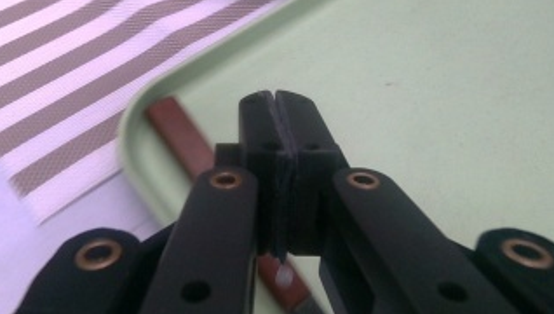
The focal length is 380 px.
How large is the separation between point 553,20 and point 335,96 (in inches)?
5.42

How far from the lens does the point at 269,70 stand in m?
0.183

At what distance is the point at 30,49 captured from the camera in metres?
0.174

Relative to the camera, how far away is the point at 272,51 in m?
0.188

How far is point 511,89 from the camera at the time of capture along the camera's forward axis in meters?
0.195

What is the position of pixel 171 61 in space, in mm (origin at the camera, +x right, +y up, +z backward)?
(-51, 46, -180)

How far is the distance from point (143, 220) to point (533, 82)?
0.650 ft

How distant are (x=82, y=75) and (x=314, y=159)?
138 mm

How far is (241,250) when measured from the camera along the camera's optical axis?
6.0 centimetres

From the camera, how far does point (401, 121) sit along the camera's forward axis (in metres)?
0.179

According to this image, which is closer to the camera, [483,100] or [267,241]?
[267,241]

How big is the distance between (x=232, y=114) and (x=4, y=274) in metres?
0.109

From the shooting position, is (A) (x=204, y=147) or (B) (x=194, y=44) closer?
(A) (x=204, y=147)

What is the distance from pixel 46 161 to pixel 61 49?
0.198 feet

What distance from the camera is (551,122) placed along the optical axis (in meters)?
0.189

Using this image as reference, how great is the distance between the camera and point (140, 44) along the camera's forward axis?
0.183 metres

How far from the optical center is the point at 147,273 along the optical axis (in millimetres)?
62

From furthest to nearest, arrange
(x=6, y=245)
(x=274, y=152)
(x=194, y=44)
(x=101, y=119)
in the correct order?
(x=194, y=44) > (x=101, y=119) > (x=6, y=245) > (x=274, y=152)

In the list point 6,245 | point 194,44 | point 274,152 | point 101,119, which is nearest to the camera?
point 274,152

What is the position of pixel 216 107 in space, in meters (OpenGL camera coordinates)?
(-0.028, 0.022, -0.170)

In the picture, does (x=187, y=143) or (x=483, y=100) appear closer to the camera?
(x=187, y=143)

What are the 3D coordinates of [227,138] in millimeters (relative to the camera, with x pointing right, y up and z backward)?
(-22, 8, -164)

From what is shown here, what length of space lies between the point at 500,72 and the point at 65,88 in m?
0.213
